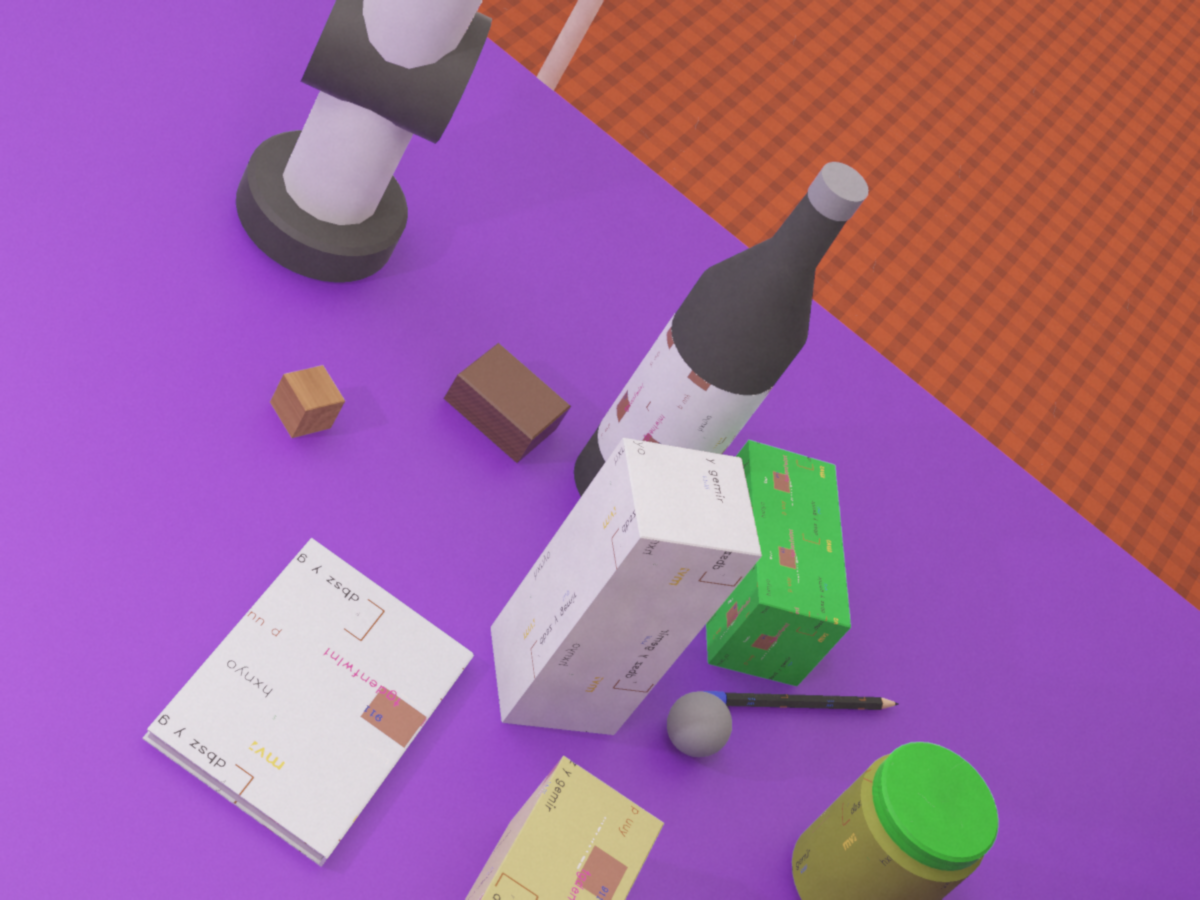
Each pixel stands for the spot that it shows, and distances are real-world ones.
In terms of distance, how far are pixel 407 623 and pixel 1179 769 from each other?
57.2cm

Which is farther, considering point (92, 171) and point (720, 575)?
point (92, 171)

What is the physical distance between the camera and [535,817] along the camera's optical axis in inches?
45.59

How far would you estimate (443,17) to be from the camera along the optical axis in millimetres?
1279

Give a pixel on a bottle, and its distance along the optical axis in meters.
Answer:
(729, 335), 1.288 meters

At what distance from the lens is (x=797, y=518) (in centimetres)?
138.9

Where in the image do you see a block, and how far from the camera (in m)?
[507, 402], 1.408 m

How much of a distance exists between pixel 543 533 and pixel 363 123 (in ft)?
0.930

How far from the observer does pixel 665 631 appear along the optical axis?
1.228m

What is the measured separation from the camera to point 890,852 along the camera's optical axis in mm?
1228

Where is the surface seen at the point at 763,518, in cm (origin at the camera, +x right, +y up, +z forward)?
(10.4, -4.3, 137.6)

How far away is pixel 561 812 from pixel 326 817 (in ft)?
0.426

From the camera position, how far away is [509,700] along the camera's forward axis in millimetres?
1280

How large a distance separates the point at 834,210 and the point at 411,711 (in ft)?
1.233

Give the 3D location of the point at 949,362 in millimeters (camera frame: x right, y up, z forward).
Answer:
(476, 119, 2953)

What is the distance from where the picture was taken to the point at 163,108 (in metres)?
1.480

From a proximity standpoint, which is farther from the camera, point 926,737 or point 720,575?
point 926,737

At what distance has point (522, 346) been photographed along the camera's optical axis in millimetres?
1486

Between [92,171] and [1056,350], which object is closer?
[92,171]
